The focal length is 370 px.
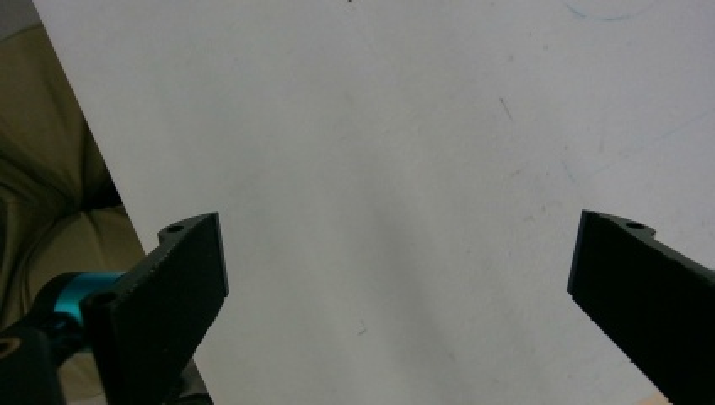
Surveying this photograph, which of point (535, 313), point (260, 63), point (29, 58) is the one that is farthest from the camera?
point (29, 58)

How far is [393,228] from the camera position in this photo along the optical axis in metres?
0.220

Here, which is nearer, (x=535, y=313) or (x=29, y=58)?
(x=535, y=313)

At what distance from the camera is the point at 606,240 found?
86mm

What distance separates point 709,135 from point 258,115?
0.881 feet

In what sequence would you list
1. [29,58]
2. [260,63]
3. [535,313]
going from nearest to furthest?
[535,313] → [260,63] → [29,58]

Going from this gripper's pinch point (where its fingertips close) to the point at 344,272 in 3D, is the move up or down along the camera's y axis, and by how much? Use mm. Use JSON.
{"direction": "down", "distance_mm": 36}

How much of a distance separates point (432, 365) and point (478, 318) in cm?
3.8

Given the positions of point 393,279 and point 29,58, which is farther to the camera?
point 29,58

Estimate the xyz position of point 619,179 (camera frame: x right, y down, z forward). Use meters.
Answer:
(0.155, -0.013, 0.214)

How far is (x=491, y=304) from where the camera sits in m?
0.214

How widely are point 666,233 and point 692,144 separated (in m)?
0.055

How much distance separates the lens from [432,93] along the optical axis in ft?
0.737

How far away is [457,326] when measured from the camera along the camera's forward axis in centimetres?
21.4

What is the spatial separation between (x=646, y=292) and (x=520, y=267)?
146 millimetres

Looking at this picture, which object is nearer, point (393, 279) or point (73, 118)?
point (393, 279)

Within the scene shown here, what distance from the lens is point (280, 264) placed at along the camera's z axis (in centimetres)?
22.3

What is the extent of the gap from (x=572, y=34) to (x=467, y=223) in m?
0.133

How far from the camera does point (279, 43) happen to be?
0.233 metres

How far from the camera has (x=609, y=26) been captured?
22.1 cm

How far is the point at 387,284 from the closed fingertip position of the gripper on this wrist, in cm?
11.4

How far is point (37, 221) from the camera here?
0.371m

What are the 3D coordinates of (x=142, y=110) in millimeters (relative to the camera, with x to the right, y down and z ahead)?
(-139, -59, 236)

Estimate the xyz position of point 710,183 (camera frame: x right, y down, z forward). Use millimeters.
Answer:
(205, -11, 211)

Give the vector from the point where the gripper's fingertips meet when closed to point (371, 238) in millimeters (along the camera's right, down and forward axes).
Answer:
(0, 16, 108)

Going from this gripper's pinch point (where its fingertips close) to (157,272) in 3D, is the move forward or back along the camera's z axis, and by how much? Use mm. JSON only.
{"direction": "back", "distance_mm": 42}

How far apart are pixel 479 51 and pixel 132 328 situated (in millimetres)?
229
